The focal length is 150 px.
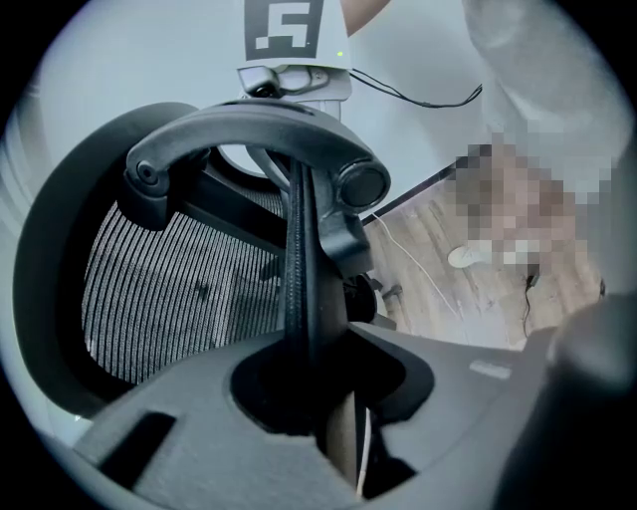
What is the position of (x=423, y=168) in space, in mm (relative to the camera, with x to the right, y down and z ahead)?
(671, -558, 789)

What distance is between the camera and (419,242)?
864 millimetres

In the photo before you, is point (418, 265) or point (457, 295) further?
point (418, 265)

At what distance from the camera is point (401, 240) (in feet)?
3.157

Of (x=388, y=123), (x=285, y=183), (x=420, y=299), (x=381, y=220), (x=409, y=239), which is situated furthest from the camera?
(x=381, y=220)

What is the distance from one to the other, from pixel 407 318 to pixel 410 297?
0.129m

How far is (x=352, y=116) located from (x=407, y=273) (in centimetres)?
93.2

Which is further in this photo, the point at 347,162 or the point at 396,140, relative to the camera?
the point at 396,140

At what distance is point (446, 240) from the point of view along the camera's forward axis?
0.741 metres

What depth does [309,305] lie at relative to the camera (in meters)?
0.079

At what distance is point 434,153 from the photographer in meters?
0.700

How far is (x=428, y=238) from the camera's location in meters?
0.826

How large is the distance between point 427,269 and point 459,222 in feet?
1.144

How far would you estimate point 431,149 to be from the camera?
0.685 m

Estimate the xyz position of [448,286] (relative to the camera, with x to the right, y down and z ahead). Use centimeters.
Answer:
(70.8, 17.9, 67.6)

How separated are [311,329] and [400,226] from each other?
43.57 inches

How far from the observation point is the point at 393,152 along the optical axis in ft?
2.350
